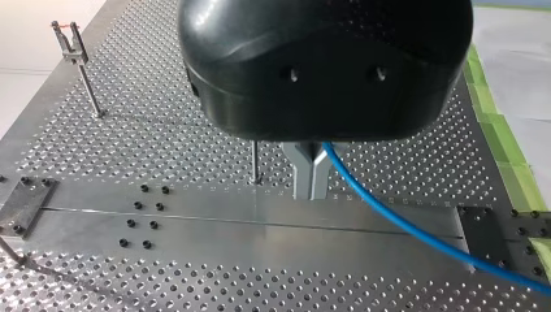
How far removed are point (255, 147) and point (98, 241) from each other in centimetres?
24.1

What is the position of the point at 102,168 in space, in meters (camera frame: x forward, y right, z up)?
(0.597, -0.266, -0.006)

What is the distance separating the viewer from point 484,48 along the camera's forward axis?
2.819 feet

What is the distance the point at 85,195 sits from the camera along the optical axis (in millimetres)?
561

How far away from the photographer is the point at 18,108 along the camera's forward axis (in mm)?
1698

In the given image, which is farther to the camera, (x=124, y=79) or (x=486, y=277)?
(x=124, y=79)

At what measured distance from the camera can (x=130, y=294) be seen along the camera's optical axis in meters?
0.47

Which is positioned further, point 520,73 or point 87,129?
point 520,73

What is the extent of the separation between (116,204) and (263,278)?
23.4 cm

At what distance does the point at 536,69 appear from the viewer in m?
0.81

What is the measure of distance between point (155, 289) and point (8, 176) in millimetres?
302

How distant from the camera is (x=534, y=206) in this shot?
22.80 inches

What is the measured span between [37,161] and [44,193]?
70 mm

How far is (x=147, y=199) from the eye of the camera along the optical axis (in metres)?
0.56

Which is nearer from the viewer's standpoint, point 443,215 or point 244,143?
point 443,215

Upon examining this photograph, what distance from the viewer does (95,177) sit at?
0.58 metres

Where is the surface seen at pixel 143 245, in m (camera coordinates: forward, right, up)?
(0.511, -0.174, -0.104)

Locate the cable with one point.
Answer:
[403,225]
